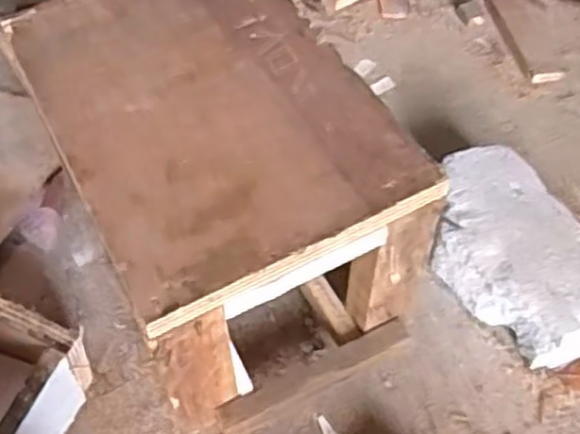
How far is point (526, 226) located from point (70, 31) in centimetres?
43.3

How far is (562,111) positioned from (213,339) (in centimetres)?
55.3

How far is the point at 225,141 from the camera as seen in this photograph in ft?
1.712

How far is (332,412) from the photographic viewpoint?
2.117ft

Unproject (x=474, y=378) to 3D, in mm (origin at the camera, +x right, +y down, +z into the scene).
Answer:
(161, 142, 676)

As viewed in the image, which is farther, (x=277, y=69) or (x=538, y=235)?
(x=538, y=235)

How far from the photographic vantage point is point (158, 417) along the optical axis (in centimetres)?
63.7

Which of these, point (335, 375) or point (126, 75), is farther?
point (335, 375)

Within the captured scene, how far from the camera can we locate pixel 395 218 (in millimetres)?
505

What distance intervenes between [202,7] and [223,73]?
0.233 ft

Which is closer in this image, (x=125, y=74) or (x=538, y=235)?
(x=125, y=74)

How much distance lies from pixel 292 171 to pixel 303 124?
0.143ft

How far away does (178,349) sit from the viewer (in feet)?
1.572

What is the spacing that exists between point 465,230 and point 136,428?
0.341 metres

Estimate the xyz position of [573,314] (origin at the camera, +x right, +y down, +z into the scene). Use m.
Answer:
(0.236, 0.081, 0.645)

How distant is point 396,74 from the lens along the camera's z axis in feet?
2.949

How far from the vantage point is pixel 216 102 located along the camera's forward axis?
1.778ft

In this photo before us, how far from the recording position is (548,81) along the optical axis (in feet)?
2.892

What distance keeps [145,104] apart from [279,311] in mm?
250

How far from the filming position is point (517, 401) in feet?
2.185

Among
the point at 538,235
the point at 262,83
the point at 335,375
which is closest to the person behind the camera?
the point at 262,83

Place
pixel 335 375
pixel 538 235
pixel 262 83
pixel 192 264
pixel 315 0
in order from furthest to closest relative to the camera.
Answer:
pixel 315 0, pixel 538 235, pixel 335 375, pixel 262 83, pixel 192 264

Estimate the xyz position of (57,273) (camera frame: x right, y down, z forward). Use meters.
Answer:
(-0.227, 0.054, 0.702)
